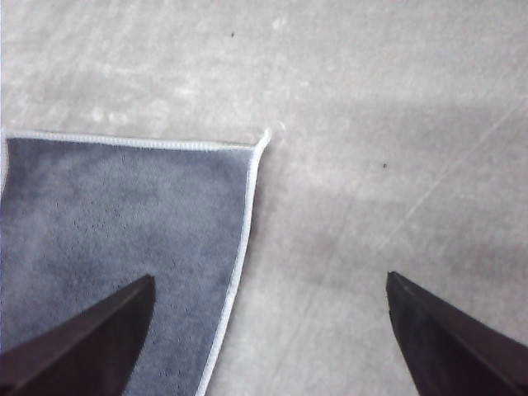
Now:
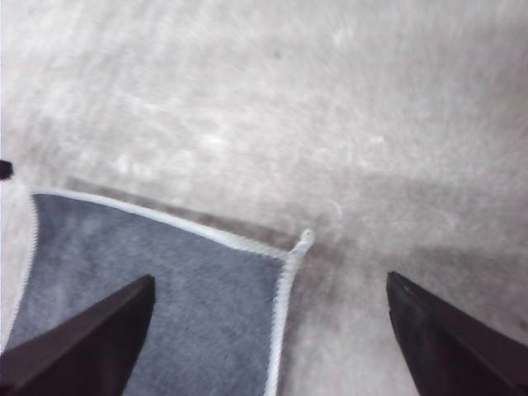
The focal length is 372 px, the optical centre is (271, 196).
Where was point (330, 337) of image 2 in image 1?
[282, 197]
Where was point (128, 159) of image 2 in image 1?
[102, 110]
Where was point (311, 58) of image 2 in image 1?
[258, 37]
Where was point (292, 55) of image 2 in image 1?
[244, 34]
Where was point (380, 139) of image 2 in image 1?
[307, 83]
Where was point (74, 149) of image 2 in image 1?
[39, 108]
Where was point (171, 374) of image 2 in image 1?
[162, 250]
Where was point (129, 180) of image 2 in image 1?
[105, 125]
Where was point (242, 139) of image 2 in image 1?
[209, 89]
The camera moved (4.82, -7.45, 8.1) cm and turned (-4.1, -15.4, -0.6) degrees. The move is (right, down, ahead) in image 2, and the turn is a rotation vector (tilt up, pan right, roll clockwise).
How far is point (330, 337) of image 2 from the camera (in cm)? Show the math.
Same point in image 1: (282, 197)
Lens distortion: small
Corrected for the turn = (282, 197) rotated by (4.1, 15.4, 0.6) degrees = (386, 170)
Disparity in y = 170 − 337 = -167 px
Pixels from centre = 170 − 196 = -26 px
Depth = (focal length × move down − pixels from centre × move ahead) ÷ disparity = (372 × (-7.45) − (-26) × 8.1) ÷ (-167) = (-2771.4 − (-210.6)) ÷ (-167) = -2560.8 ÷ (-167) = 15.3 cm
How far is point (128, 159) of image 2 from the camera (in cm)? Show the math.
Same point in image 1: (102, 110)
Lens distortion: small
Corrected for the turn = (102, 110) rotated by (4.1, 15.4, 0.6) degrees = (211, 88)
Disparity in x = 211 − 128 = 83 px
Pixels from centre = 211 − 271 = -60 px
Depth = (focal length × move right − pixels from centre × move ahead) ÷ disparity = (372 × 4.82 − (-60) × 8.1) ÷ 83 = (1793.04 − (-486)) ÷ 83 = 2279.04 ÷ 83 = 27.5 cm
